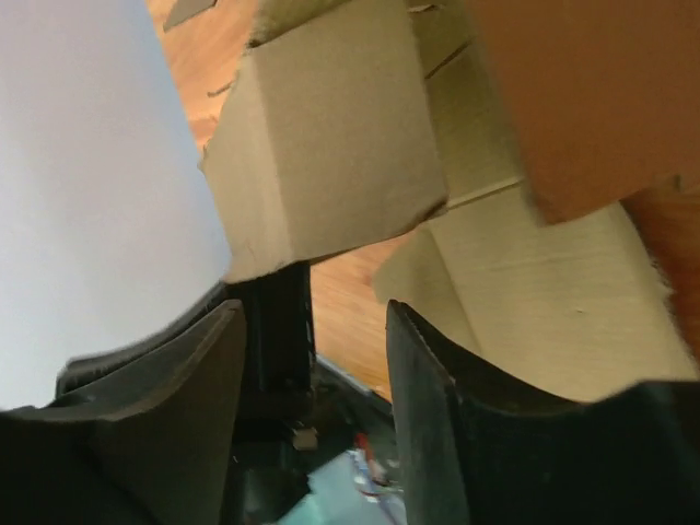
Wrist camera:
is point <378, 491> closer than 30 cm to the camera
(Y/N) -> N
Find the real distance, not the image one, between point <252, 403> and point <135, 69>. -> 55.2 cm
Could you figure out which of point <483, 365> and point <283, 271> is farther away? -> point <283, 271>
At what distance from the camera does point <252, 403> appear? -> 18.8 cm
